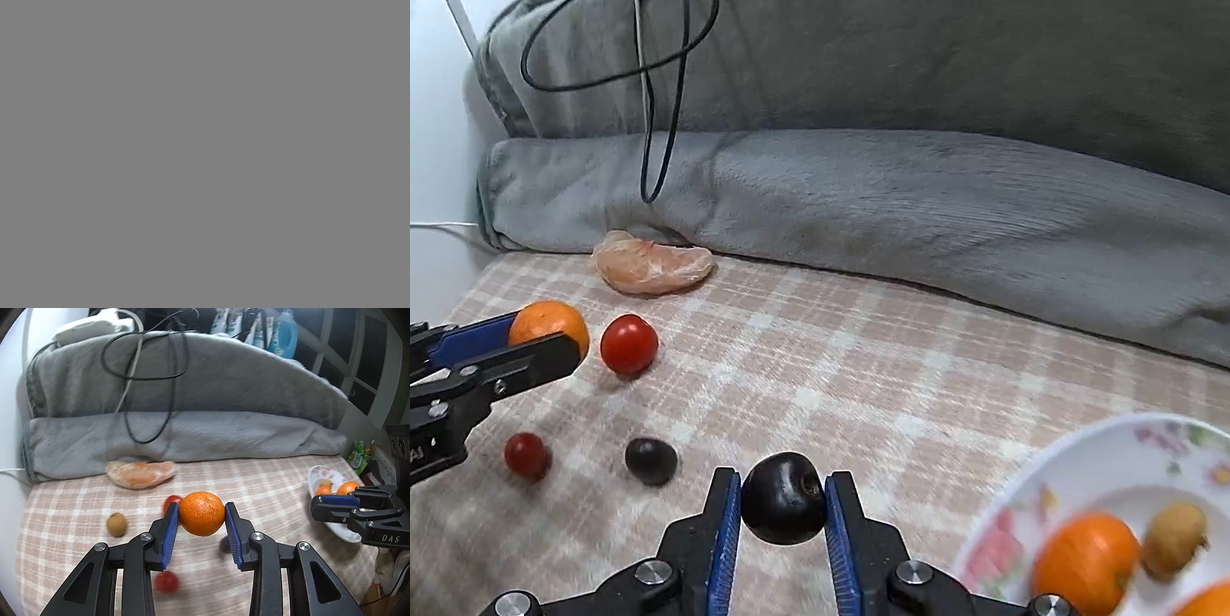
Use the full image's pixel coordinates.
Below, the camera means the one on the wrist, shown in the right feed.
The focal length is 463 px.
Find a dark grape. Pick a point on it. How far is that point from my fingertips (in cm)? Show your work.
Where the fingertips would meet: pixel (780, 493), depth ≈ 12.9 cm
Dark grape: pixel (783, 506), depth ≈ 10.9 cm
Forward = object depth - fingertip depth = 10.9 - 12.9 = -2.0 cm
Right of the fingertips ≈ 0.1 cm
Down from the fingertips ≈ -0.2 cm
Total distance = √(forward² + right² + down²) = √((-2.0)² + 0.1² + (-0.2)²) = 2.0 cm
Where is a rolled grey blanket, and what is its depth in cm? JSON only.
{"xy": [924, 209], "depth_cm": 21.4}
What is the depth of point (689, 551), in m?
0.086
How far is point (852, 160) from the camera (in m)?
0.228
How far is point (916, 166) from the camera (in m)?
0.215
